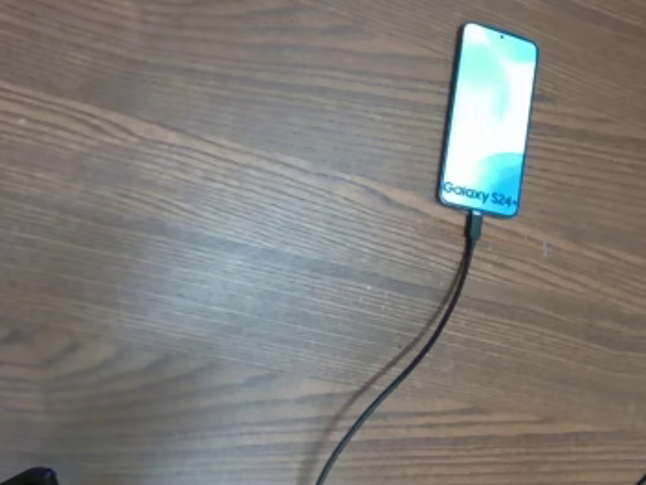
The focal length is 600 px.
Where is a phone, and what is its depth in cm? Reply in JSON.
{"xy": [489, 120], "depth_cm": 50.1}
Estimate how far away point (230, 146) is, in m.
0.442
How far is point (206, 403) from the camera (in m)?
0.437
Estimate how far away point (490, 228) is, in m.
0.513
